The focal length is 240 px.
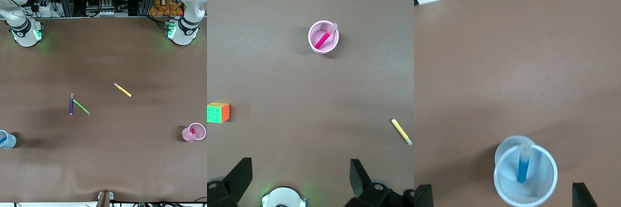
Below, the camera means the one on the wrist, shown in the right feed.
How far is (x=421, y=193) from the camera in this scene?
0.135m

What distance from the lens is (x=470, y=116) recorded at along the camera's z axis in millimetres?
422

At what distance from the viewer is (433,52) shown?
41.6 cm

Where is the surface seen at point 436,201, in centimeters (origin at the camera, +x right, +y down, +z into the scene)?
(-14.1, 17.2, 41.6)

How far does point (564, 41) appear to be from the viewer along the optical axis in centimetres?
43.9

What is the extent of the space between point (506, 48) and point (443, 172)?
0.813ft

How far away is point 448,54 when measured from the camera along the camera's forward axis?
41.9cm

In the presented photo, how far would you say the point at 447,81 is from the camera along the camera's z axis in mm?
418

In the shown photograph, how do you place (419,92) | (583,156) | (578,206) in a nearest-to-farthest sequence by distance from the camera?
(578,206) → (419,92) → (583,156)

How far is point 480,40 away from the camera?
42.4 centimetres

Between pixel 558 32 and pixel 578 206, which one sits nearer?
pixel 578 206

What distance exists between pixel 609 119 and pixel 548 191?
19.3 centimetres

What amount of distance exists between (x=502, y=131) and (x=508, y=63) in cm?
12.3

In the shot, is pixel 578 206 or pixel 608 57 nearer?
pixel 578 206

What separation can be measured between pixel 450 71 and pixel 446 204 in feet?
0.769

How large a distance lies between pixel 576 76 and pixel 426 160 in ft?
1.014

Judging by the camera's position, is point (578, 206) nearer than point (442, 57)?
Yes

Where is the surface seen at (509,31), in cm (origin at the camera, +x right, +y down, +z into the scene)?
(-1.5, -13.2, 42.9)

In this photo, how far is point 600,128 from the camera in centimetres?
44.5

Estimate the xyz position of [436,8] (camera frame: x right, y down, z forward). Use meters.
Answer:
(-0.144, -0.169, 0.417)

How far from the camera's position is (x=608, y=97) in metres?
0.447

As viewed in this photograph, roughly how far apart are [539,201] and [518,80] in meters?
0.207

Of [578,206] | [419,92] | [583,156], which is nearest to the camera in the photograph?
[578,206]
